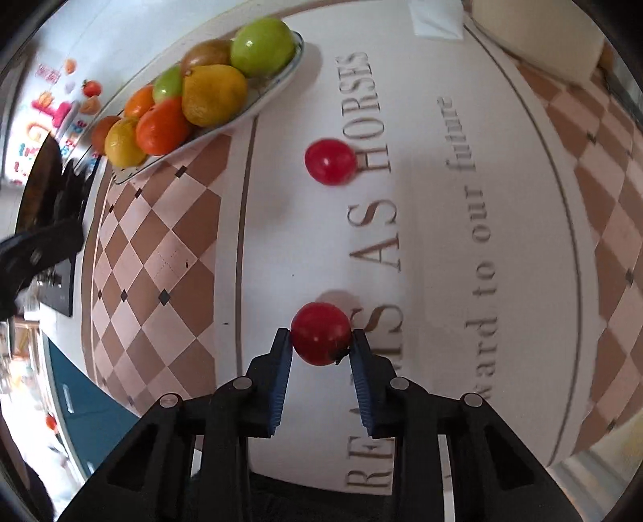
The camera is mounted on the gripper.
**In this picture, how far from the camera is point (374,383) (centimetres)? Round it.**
7

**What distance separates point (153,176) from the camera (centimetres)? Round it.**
22

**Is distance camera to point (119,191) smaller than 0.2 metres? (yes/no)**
No.

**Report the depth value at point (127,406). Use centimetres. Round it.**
19

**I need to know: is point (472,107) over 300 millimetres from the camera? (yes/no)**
No.

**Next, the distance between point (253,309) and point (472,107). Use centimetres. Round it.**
21

